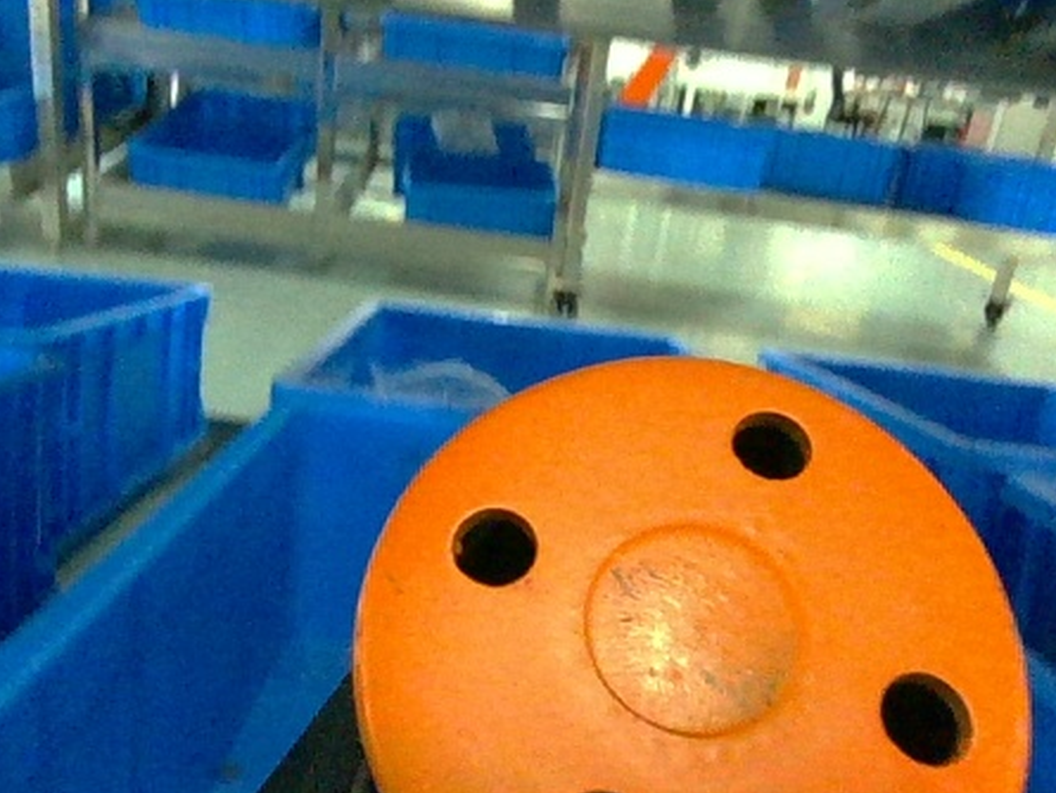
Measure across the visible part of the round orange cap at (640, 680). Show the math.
Real size: about 4.6 cm
Edge pixels: (357, 680), (1023, 680)
Size in the image = 1023 - 357 = 666 px
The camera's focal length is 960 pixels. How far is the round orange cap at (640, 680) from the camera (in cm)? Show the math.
Depth = focal length * real size / size in the image = 960 * 4.6 / 666 = 6.6 cm
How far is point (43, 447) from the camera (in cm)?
58.0
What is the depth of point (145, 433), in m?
0.86
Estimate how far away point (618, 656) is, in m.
0.06
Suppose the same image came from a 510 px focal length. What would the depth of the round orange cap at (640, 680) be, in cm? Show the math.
Depth = focal length * real size / size in the image = 510 * 4.6 / 666 = 3.5 cm
